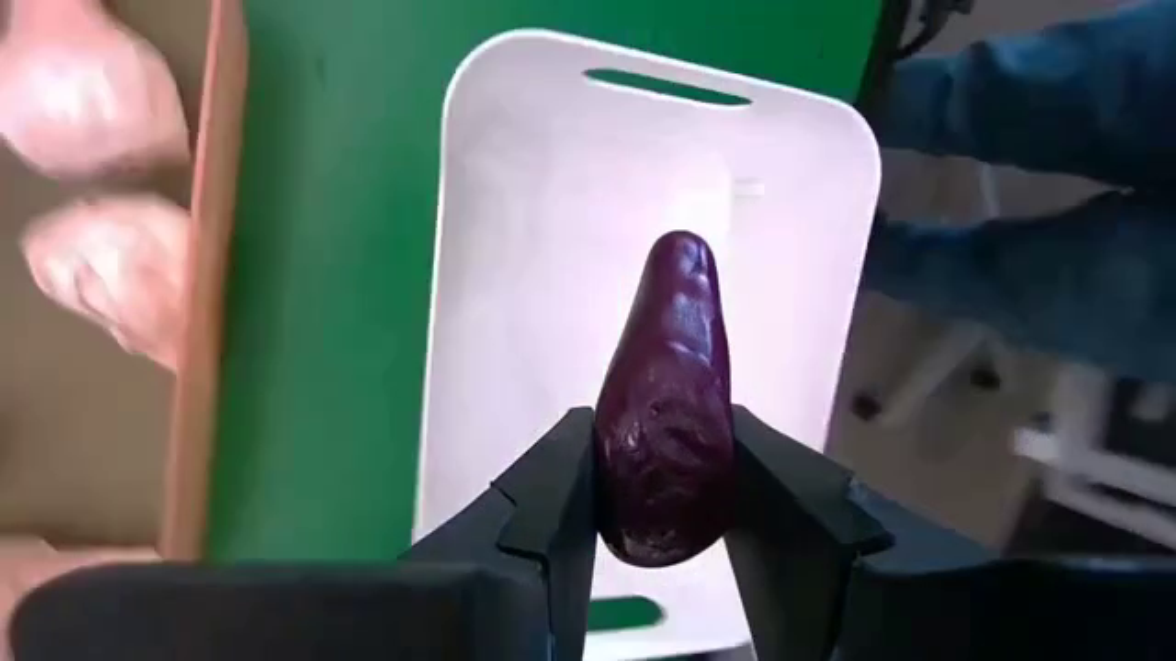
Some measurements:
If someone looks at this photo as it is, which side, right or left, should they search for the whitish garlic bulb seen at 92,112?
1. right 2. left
2
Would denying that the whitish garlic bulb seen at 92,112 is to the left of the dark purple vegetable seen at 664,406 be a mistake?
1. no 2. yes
2
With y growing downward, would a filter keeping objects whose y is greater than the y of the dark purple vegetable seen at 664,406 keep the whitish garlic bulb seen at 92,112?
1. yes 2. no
2
